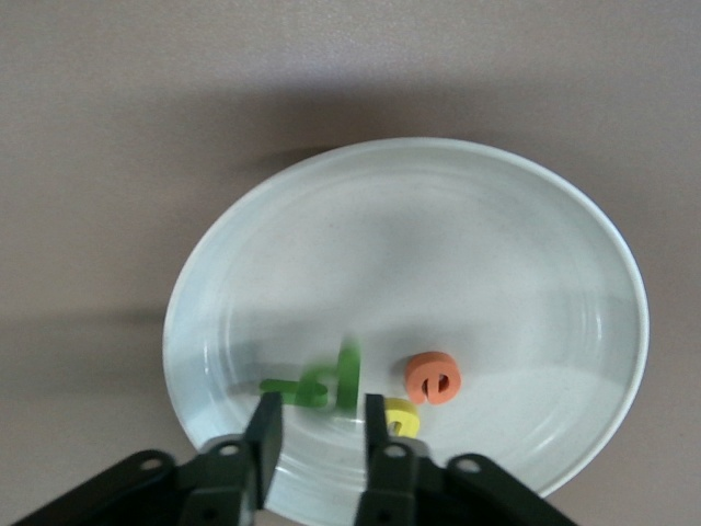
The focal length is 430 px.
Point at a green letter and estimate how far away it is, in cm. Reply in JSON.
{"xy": [348, 375], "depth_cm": 19.7}
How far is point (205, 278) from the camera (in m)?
0.17
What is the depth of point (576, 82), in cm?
15.5
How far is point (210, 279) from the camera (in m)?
0.17
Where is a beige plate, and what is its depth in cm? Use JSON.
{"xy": [405, 241], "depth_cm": 17.6}
